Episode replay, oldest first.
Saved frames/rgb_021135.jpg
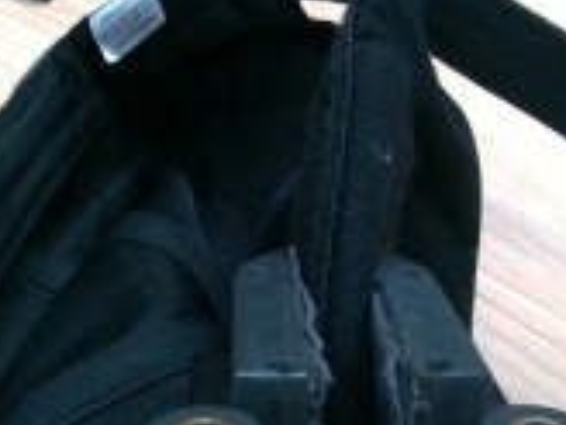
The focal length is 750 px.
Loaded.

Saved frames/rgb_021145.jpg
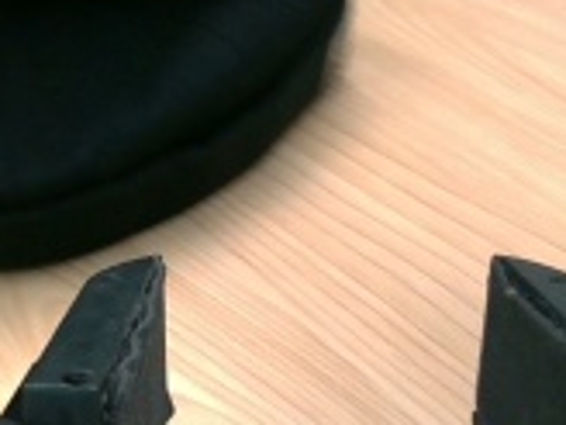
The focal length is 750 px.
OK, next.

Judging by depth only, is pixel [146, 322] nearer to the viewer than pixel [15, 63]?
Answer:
Yes
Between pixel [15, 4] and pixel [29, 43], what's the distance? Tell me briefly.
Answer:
Straight-line distance, pixel [15, 4] to pixel [29, 43]: 0.6 inches.
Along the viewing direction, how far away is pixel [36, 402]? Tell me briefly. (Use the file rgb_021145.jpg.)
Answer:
Judging by eye, pixel [36, 402] is 2.7 inches from the camera.
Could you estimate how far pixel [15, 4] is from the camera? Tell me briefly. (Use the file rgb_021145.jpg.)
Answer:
Pixel [15, 4] is at a depth of 10.4 inches.
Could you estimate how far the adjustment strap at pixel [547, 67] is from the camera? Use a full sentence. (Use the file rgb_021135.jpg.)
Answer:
Looking through the camera, the adjustment strap at pixel [547, 67] is about 7.6 inches away.
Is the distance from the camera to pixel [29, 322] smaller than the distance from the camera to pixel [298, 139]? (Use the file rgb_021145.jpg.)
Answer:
Yes
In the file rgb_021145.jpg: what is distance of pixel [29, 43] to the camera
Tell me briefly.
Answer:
The range from the camera to pixel [29, 43] is 10.2 inches.
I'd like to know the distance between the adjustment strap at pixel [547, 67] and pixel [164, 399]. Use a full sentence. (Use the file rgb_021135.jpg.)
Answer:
The straight-line distance between the adjustment strap at pixel [547, 67] and pixel [164, 399] is 4.9 inches.
